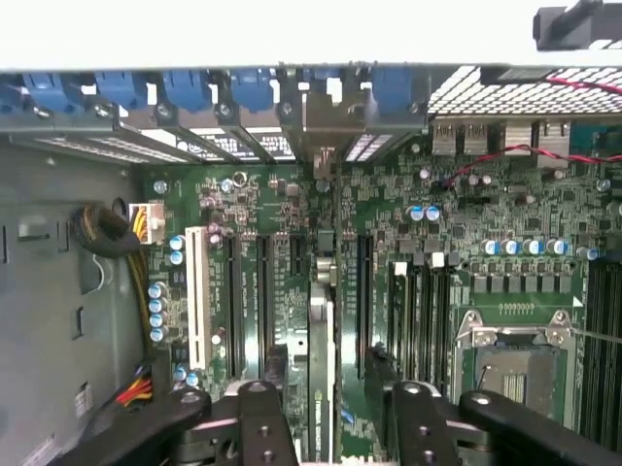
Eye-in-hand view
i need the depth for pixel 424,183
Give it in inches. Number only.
9.1
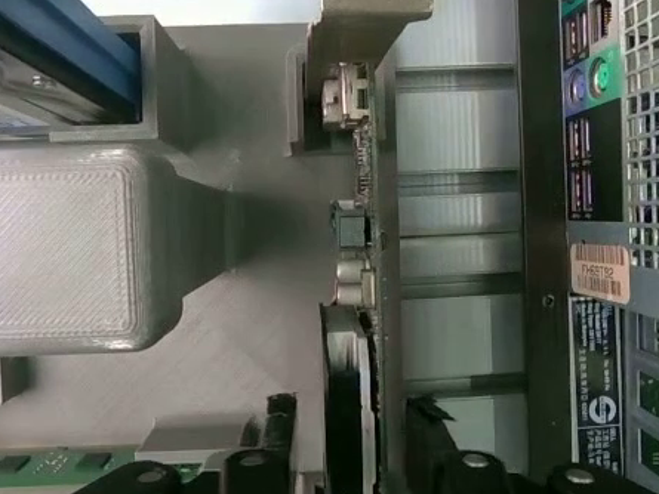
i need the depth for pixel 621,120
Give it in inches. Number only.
6.7
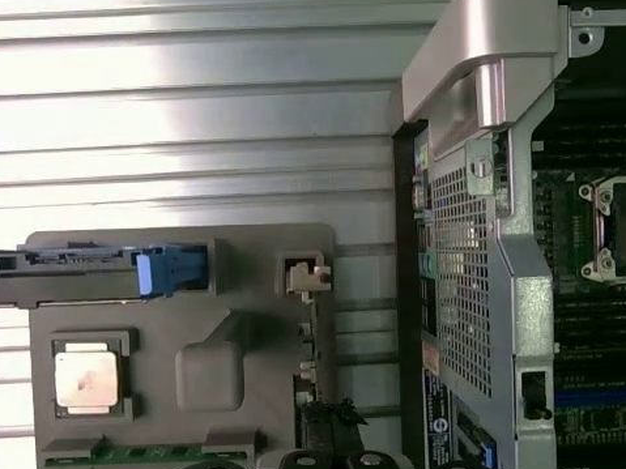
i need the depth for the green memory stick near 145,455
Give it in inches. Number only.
13.6
